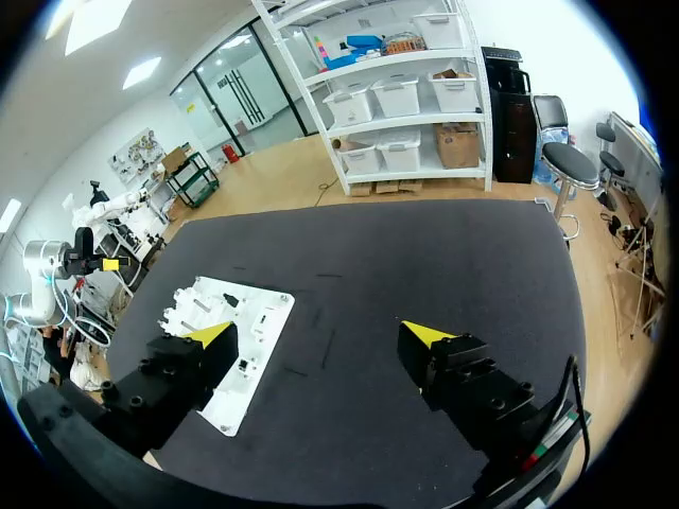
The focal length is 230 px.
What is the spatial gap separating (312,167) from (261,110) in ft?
5.418

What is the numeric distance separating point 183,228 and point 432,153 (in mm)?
1626

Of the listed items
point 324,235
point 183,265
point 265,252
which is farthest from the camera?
point 183,265

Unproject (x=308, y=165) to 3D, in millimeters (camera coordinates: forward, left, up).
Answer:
(2281, 201, 875)

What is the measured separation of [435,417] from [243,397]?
25.9 cm

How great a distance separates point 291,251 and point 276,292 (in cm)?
9.8

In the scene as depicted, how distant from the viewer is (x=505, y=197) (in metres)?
1.063

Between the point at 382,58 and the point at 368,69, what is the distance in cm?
45.0

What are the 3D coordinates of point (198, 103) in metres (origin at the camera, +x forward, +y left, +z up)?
(2.789, 2.194, 2.483)

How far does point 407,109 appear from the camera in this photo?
41.81 inches

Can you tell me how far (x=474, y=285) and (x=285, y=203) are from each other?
6.017 feet

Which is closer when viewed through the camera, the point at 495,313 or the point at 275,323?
the point at 495,313

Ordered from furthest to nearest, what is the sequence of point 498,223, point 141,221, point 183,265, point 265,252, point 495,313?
point 141,221, point 183,265, point 265,252, point 498,223, point 495,313

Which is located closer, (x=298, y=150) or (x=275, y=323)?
(x=275, y=323)

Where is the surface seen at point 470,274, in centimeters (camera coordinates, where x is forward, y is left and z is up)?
(27.0, -20.3, -3.7)

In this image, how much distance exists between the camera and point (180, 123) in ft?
9.828

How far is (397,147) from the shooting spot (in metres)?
1.271

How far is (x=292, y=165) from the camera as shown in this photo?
243.4 cm

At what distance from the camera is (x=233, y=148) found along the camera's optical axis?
3.418 meters

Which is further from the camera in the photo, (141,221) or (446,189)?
(141,221)

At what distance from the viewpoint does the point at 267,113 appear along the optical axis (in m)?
2.891

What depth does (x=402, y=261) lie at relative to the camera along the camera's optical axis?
0.333m

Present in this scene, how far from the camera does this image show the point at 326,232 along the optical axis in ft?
1.444
